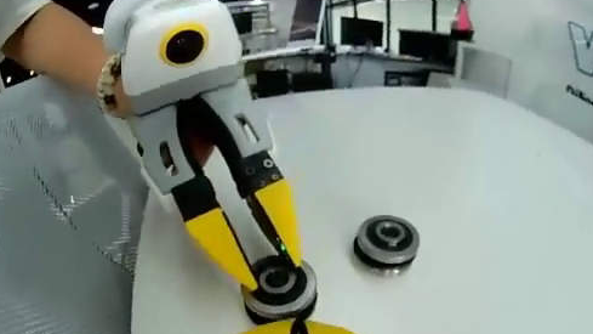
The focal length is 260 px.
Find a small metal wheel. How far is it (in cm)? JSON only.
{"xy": [286, 294], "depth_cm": 12.5}
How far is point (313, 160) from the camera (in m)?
0.294
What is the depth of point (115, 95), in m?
0.151
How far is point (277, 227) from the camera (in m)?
0.138
